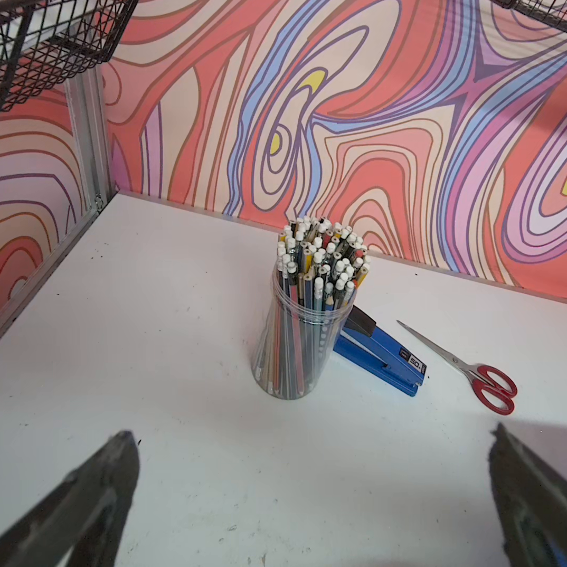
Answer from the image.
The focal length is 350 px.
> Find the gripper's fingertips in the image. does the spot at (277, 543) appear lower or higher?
The spot at (277, 543) is lower in the image.
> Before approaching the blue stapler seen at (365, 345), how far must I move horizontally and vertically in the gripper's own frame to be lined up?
It's 7.0 cm right and 21.0 cm down in the gripper's frame.
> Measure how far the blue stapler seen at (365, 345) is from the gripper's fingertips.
35.9 cm from the fingertips.
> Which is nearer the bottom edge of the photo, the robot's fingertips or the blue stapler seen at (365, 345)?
The robot's fingertips are nearer the bottom of the photo than the blue stapler seen at (365, 345).
